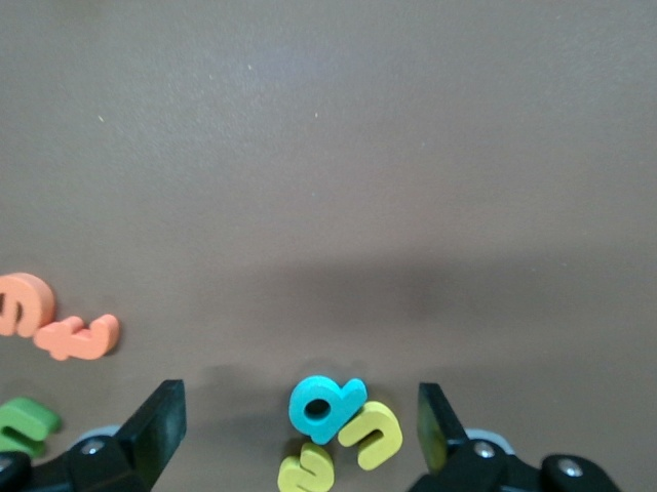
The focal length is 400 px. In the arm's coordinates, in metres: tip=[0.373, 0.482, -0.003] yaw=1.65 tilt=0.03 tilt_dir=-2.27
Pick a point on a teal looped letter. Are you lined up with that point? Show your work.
Teal looped letter: pixel (325, 407)
Going straight down, the gripper lands at: (305, 392)
Offset right in the image: about 0.008 m
Offset up in the image: about -0.010 m
Image right, in the arm's axes = (cos(yaw), sin(yaw)) = (cos(1.65), sin(1.65)) = (-0.079, 0.997)
Image up, in the arm's axes = (-sin(yaw), cos(yaw)) = (-0.997, -0.079)
Move = offset right * image right + offset up * image up = 0.008 * (-0.079, 0.997) + (-0.010) * (-0.997, -0.079) = (0.009, 0.009) m
Target = tip + move = (0.373, 0.482) + (0.009, 0.009) = (0.382, 0.491) m
Length of the move = sqrt(0.009^2 + 0.009^2) = 0.013 m
Lined up (within 0.02 m)? 0.013 < 0.02, so yes
